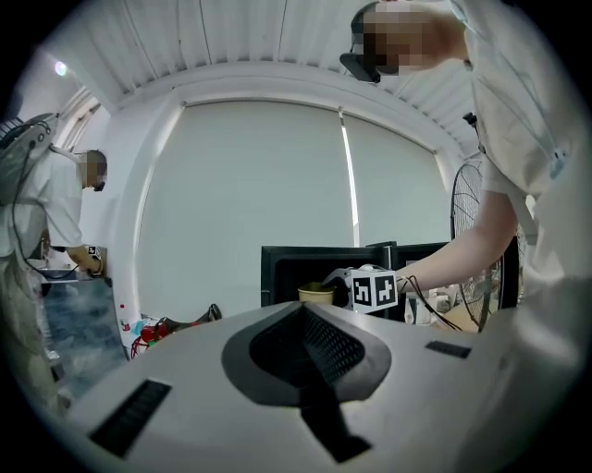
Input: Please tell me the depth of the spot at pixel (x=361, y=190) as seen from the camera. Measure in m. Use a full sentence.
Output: Seen from the camera, the spot at pixel (x=361, y=190) lies at a depth of 1.091 m.
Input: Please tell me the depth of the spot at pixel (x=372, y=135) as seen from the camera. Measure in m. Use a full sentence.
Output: Seen from the camera, the spot at pixel (x=372, y=135) lies at a depth of 1.217 m.
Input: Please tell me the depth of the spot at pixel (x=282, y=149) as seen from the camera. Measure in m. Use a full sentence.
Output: Seen from the camera, the spot at pixel (x=282, y=149) lies at a depth of 1.025 m.
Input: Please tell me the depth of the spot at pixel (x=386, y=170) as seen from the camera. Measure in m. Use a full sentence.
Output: Seen from the camera, the spot at pixel (x=386, y=170) lies at a depth of 1.178 m.
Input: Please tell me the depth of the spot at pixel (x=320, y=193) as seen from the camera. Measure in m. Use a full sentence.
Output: Seen from the camera, the spot at pixel (x=320, y=193) lies at a depth of 1.028 m.
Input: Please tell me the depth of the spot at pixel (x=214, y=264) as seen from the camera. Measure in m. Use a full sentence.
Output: Seen from the camera, the spot at pixel (x=214, y=264) lies at a depth of 0.845 m.
